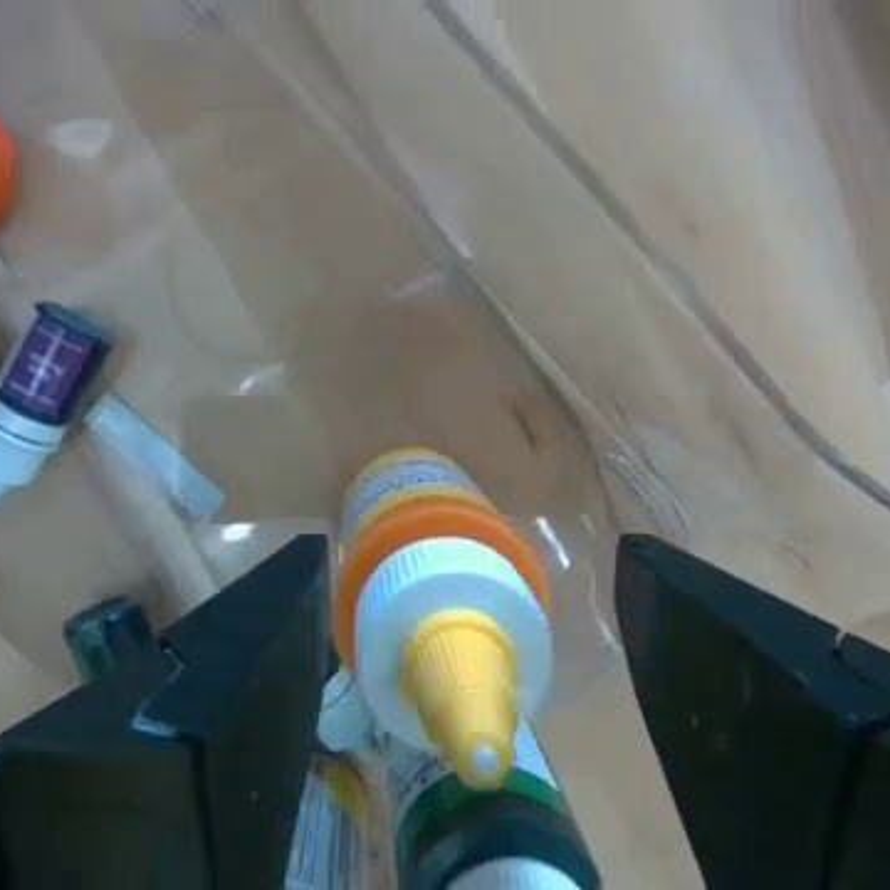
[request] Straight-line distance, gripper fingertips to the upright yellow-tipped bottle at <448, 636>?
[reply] about 1.0 cm
